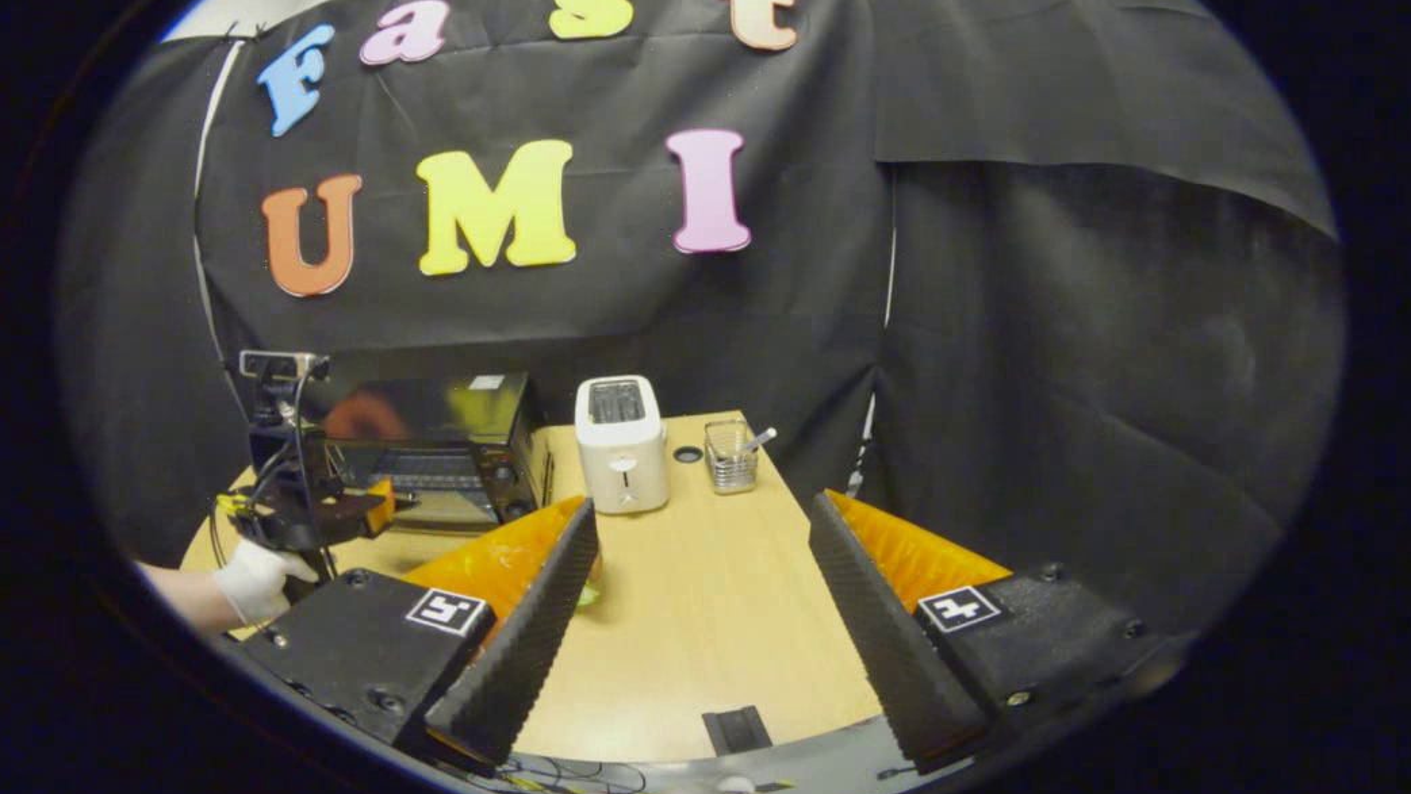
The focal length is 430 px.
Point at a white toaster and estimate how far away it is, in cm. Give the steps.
Position in the image: (618, 430)
Endpoints: (579, 447), (664, 441)
Apparent span = sqrt((664 - 579)**2 + (447 - 441)**2) = 85 px
Actual span ~ 11.7 cm
Depth = focal length * actual span / apparent span = 430 * 11.7 / 85 = 59.2 cm
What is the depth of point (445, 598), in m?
0.067
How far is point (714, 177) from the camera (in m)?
0.845
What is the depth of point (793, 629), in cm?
37.8
